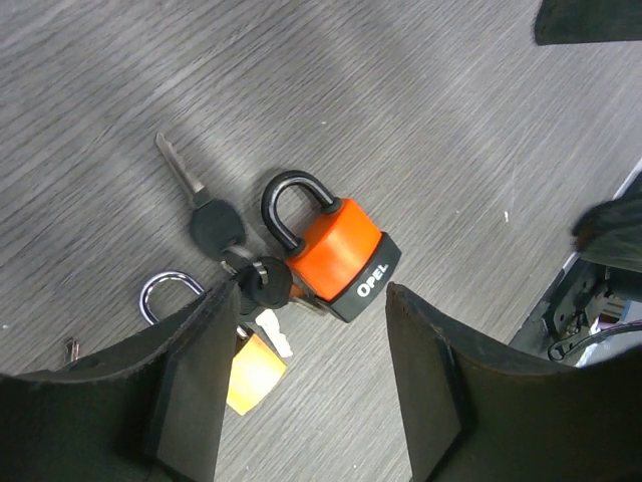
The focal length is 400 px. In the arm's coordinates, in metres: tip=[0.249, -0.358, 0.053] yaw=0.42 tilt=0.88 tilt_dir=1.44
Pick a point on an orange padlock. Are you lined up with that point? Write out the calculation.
Orange padlock: at (344, 258)
Spot straight below the gripper: (280, 276)
Offset right in the picture ≈ 0.027 m
Offset up in the picture ≈ 0.007 m
Picture right, in the arm's axes = (cos(yaw), sin(yaw)) = (cos(0.42), sin(0.42)) = (0.913, 0.408)
Picture up, in the arm's axes = (-sin(yaw), cos(yaw)) = (-0.408, 0.913)
Move = offset right · picture right + offset up · picture up = 0.027 · (0.913, 0.408) + 0.007 · (-0.408, 0.913) = (0.022, 0.017) m
New position = tip + move = (0.249, -0.358) + (0.022, 0.017) = (0.271, -0.341) m
Distance to move = √(0.022² + 0.017²) = 0.028 m
Lined up (within 0.02 m)? 0.028 ≥ 0.02, so no
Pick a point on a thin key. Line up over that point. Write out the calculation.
Thin key: at (217, 228)
Spot straight below the gripper: (280, 276)
Offset right in the picture ≈ -0.026 m
Offset up in the picture ≈ 0.023 m
Picture right, in the arm's axes = (cos(yaw), sin(yaw)) = (cos(0.42), sin(0.42)) = (0.913, 0.408)
Picture up, in the arm's axes = (-sin(yaw), cos(yaw)) = (-0.408, 0.913)
Move = offset right · picture right + offset up · picture up = -0.026 · (0.913, 0.408) + 0.023 · (-0.408, 0.913) = (-0.033, 0.010) m
New position = tip + move = (0.249, -0.358) + (-0.033, 0.010) = (0.216, -0.348) m
Distance to move = √((-0.033)² + 0.010²) = 0.034 m
Lined up already (within 0.02 m)? 0.034 ≥ 0.02, so no
